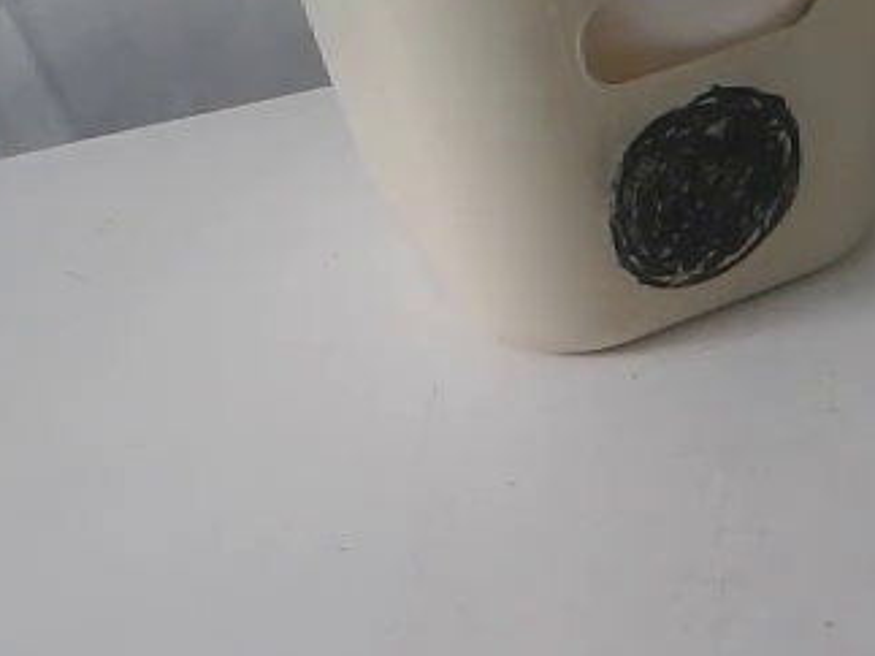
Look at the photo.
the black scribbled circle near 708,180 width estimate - 6.8 centimetres
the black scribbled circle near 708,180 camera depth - 42.0 centimetres
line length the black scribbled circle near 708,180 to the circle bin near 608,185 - 3.4 centimetres
